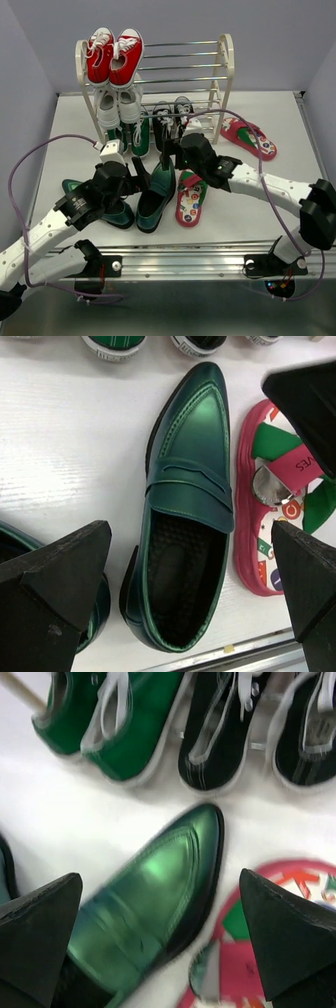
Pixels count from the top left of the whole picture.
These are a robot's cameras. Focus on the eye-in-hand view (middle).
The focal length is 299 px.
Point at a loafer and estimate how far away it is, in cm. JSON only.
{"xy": [185, 496], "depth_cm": 26.1}
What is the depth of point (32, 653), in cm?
8.2
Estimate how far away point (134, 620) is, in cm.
25.0
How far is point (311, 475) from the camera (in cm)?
32.2
